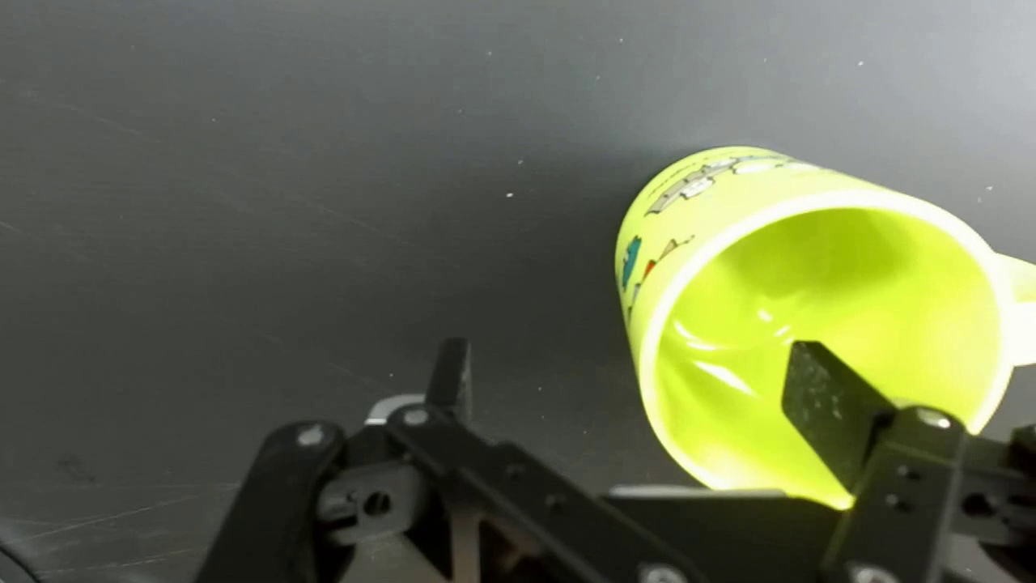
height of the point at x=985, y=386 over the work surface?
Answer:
Relative to the work surface, the height of the point at x=985, y=386 is 0.095 metres.
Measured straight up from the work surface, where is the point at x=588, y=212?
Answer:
The point at x=588, y=212 is 0.000 metres above the work surface.
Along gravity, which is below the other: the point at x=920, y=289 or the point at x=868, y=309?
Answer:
The one that's lower is the point at x=868, y=309.
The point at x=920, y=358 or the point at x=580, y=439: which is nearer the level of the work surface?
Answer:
The one that's lower is the point at x=580, y=439.
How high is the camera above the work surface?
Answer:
The camera is 0.222 metres above the work surface.
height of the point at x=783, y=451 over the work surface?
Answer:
Relative to the work surface, the height of the point at x=783, y=451 is 0.076 metres.
